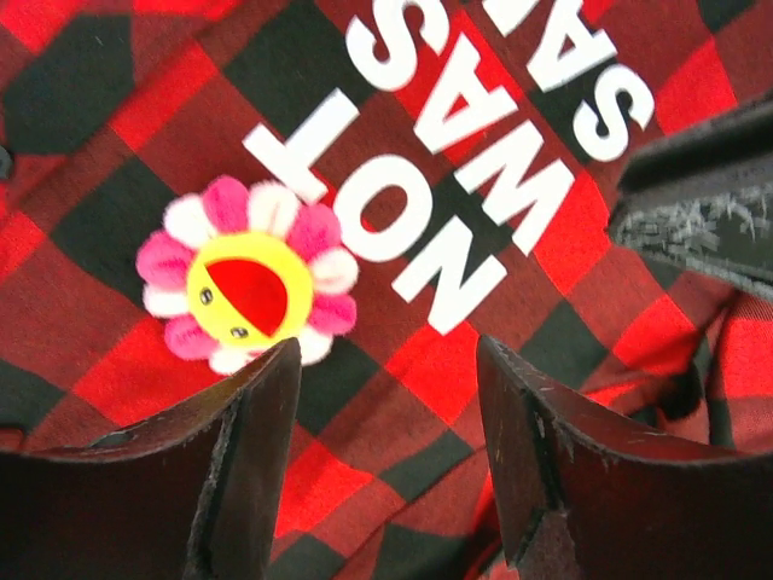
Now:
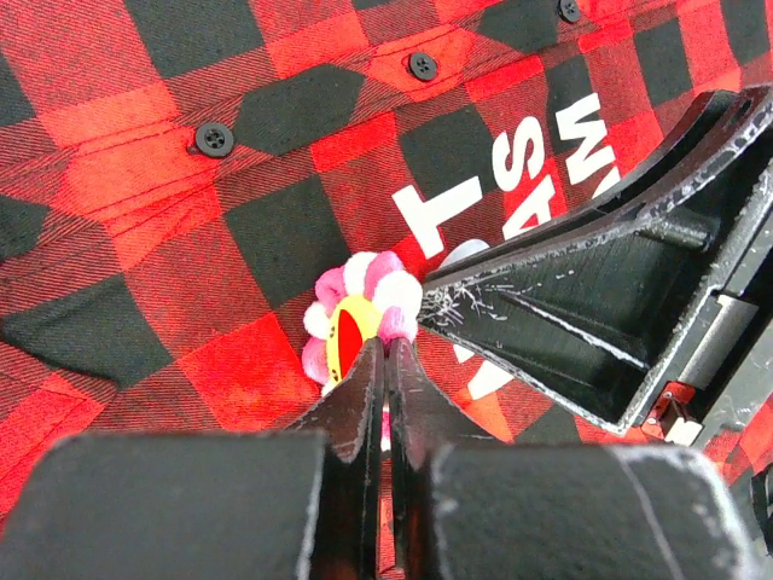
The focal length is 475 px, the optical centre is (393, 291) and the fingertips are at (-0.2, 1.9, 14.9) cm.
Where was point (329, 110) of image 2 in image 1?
[105, 76]
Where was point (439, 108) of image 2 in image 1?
[256, 13]
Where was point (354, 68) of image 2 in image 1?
[114, 10]
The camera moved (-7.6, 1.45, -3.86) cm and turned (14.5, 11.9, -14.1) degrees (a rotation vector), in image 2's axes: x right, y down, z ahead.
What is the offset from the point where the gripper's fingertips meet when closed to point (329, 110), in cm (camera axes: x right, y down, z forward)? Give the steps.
Same point in image 1: (105, 76)
Lens distortion: small
Corrected for the turn = (105, 76) rotated by (-14.5, -11.9, 14.1) degrees = (43, 112)
Shift in x = 43 - 329 = -286 px
Pixels from centre = 43 - 393 = -350 px
Depth = (focal length * move right - pixels from centre * move ahead) / shift = (475 * (-7.6) - (-350) * (-3.86)) / (-286) = (-3610 - 1351) / (-286) = -4961 / (-286) = 17.3 cm
Right of the camera = (x - centre x) * depth / focal length = (329 - 393) * 17.3 / 475 = -2.3 cm
Down from the camera = (y - centre y) * depth / focal length = (110 - 291) * 17.3 / 475 = -6.6 cm
Offset = (right, down, depth) - fingertips = (-2.3, -6.6, 17.3) - (-0.2, 1.9, 14.9) = (-2.1, -8.5, 2.4) cm
Is that point where the fingertips would close? no
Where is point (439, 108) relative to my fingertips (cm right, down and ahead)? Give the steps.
Same point in image 1: (256, 13)
Lens distortion: small
Corrected for the turn = (256, 13) rotated by (-14.5, -11.9, 14.1) degrees = (222, 109)
Shift in x = 222 - 439 = -217 px
Pixels from centre = 222 - 393 = -171 px
Depth = (focal length * move right - pixels from centre * move ahead) / shift = (475 * (-7.6) - (-171) * (-3.86)) / (-217) = (-3610 - 660.06) / (-217) = -4270.06 / (-217) = 19.7 cm
Right of the camera = (x - centre x) * depth / focal length = (439 - 393) * 19.7 / 475 = 1.9 cm
Down from the camera = (y - centre y) * depth / focal length = (108 - 291) * 19.7 / 475 = -7.6 cm
Offset = (right, down, depth) - fingertips = (1.9, -7.6, 19.7) - (-0.2, 1.9, 14.9) = (2.1, -9.5, 4.8) cm
Is that point where the fingertips would close? no
